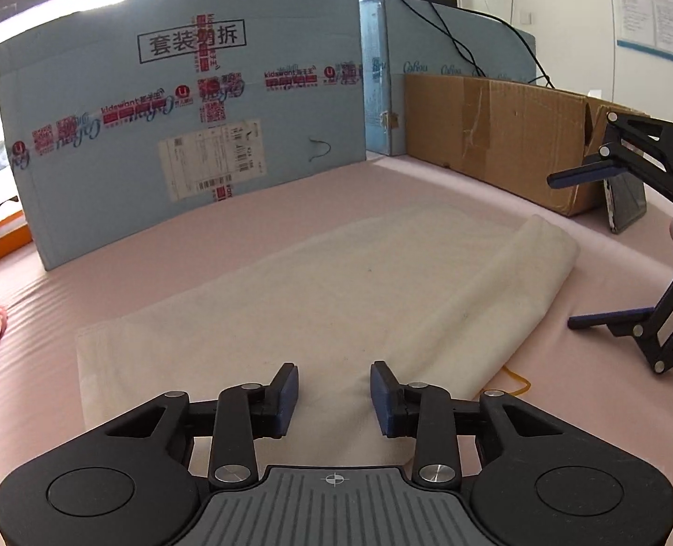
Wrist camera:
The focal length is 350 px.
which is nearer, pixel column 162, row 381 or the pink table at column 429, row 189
Pixel column 162, row 381

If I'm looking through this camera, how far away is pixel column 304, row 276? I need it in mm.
Around 253mm

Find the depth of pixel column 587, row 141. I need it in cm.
Around 27.3cm

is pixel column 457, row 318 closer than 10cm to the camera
No

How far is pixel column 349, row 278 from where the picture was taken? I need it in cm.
Around 24.5cm

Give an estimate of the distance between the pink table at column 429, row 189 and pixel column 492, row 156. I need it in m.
Around 0.098m

